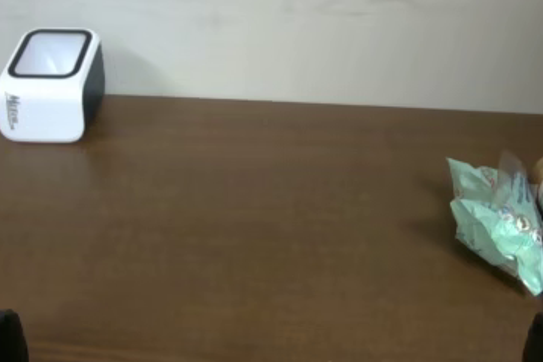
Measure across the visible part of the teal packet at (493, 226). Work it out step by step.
Real span: about 6.0 cm
Opposite edges: (456, 230), (542, 221)
Apparent span = sqrt((542 - 456)^2 + (230 - 221)^2) = 86 px
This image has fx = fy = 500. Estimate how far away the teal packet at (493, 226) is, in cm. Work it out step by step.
Depth = focal length * real span / apparent span = 500 * 6.0 / 86 = 34.9 cm
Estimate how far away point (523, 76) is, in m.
0.602
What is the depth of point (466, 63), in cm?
59.7
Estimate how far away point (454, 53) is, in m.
0.592
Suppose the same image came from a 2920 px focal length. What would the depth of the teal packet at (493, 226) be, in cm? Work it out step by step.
Depth = focal length * real span / apparent span = 2920 * 6.0 / 86 = 203.7 cm
